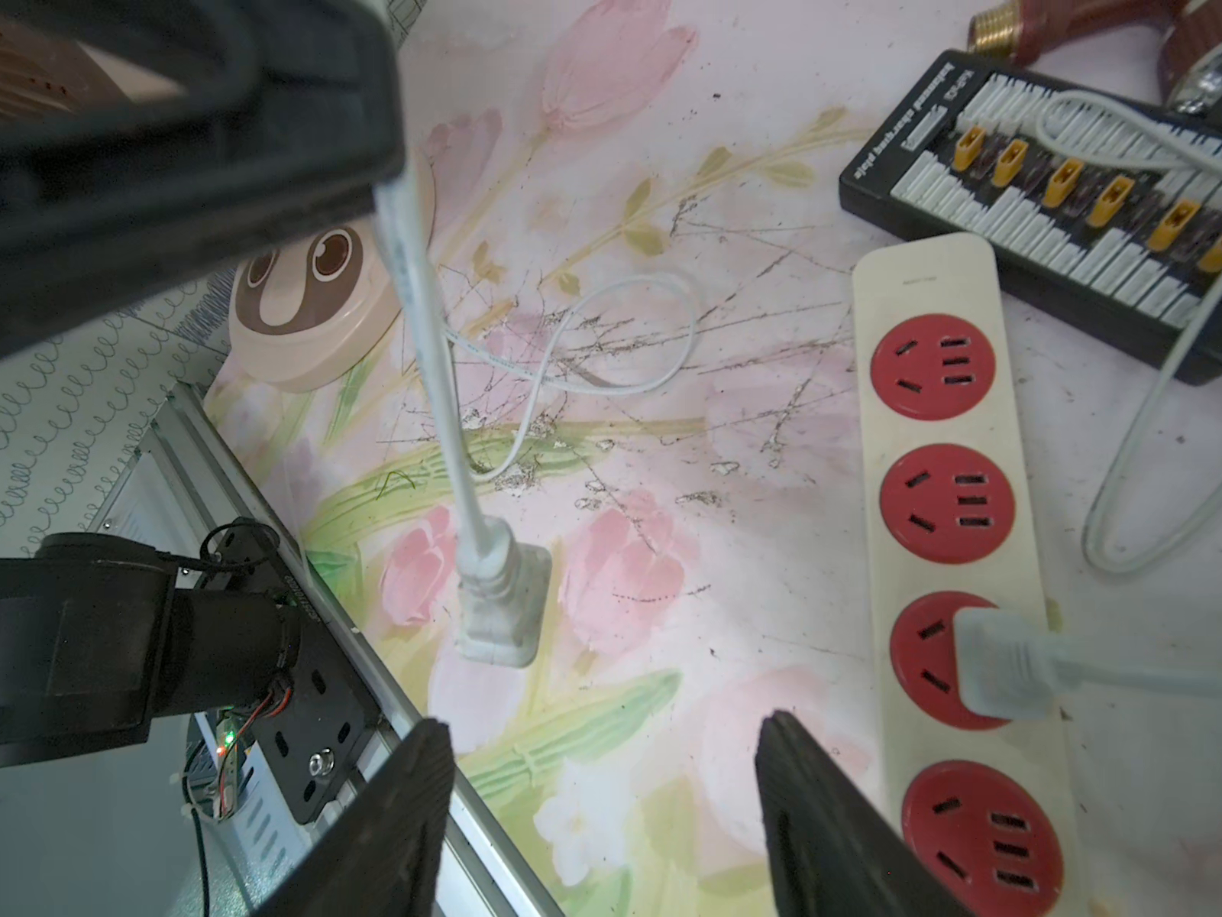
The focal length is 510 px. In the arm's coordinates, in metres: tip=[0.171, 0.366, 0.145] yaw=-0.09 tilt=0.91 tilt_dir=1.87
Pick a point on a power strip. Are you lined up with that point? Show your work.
Power strip: pixel (980, 797)
Going straight down, the gripper lands at: (744, 694)
Offset right in the image ~ 0.070 m
Offset up in the image ~ -0.022 m
Image right, in the arm's axes = (cos(yaw), sin(yaw)) = (cos(-0.09), sin(-0.09)) = (0.996, -0.090)
Image up, in the arm's axes = (-sin(yaw), cos(yaw)) = (0.090, 0.996)
Move = offset right * image right + offset up * image up = 0.070 * (0.996, -0.090) + (-0.022) * (0.090, 0.996) = (0.068, -0.028) m
Target = tip + move = (0.171, 0.366) + (0.068, -0.028) = (0.239, 0.338) m
Distance to move = sqrt(0.068**2 + (-0.028)**2) = 0.074 m
Lined up (within 0.02 m)? 0.074 >= 0.02, so no
